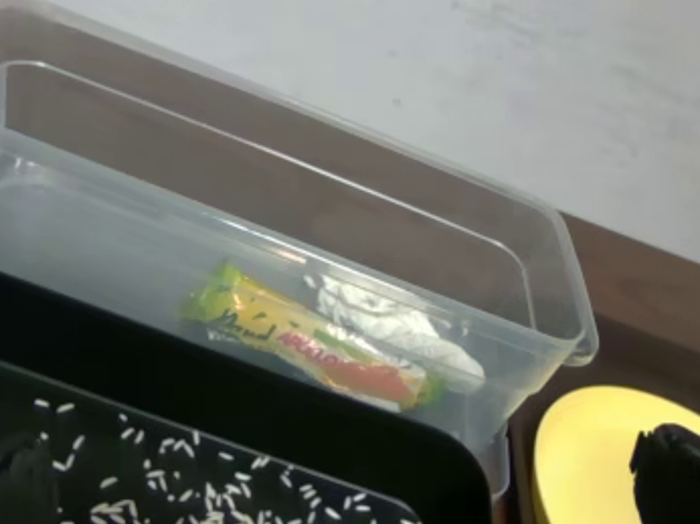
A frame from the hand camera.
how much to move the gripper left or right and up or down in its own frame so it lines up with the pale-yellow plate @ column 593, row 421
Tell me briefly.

Move the gripper 141 mm right and 184 mm down.

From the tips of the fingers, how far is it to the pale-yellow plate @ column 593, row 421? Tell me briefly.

Around 314 mm, I'd say.

